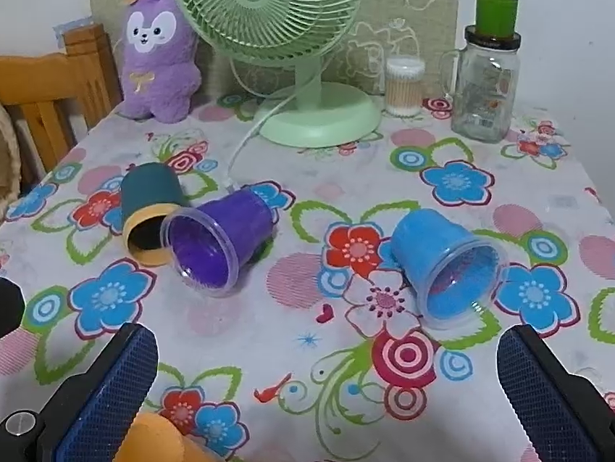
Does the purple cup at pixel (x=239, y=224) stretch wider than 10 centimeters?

No.

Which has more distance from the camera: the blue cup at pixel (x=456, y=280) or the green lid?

The green lid is further.

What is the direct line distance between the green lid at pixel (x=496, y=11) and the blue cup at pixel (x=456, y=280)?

Around 32.5 centimeters.

